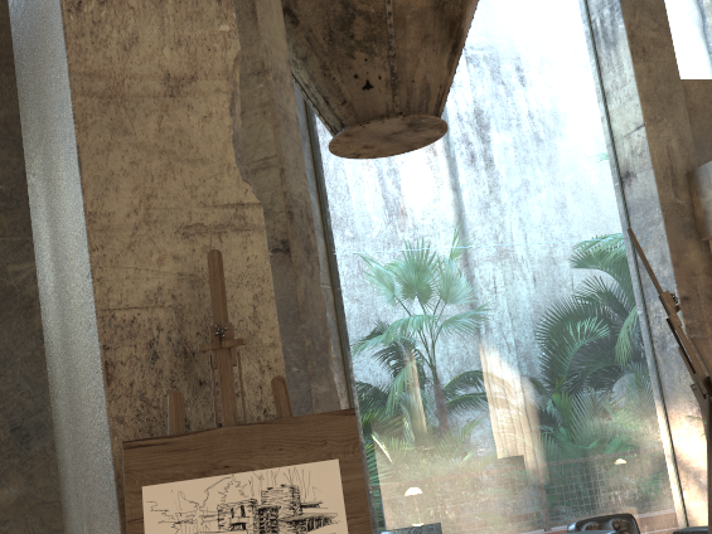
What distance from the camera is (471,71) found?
55.2 metres

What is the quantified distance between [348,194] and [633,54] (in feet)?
132

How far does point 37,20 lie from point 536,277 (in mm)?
51181

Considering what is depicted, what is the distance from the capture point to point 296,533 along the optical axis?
3.05 meters

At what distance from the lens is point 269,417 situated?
12.1 feet

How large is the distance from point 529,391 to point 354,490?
50.6 m

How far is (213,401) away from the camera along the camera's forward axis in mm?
3280

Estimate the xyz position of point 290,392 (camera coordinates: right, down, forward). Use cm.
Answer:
(-32, 61, 534)

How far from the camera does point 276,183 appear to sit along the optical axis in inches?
217

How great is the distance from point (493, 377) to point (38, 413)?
44.2m

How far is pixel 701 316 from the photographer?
11223 mm

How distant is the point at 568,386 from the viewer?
173ft

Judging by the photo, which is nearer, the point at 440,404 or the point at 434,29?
the point at 434,29

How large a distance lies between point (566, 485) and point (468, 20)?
43.1 metres

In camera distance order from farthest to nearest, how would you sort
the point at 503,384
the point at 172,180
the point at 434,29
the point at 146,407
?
the point at 503,384
the point at 434,29
the point at 172,180
the point at 146,407

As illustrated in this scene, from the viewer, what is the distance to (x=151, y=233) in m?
3.67

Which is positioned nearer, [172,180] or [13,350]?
[172,180]

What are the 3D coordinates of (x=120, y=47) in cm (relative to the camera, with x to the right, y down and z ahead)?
(-81, -75, 379)

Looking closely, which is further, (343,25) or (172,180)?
(343,25)

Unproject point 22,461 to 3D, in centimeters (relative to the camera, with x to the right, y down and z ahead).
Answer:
(-216, 126, 697)

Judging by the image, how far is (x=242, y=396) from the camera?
3280 mm

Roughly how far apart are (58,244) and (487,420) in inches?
1911

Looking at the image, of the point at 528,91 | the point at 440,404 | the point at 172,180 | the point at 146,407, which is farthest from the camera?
the point at 528,91
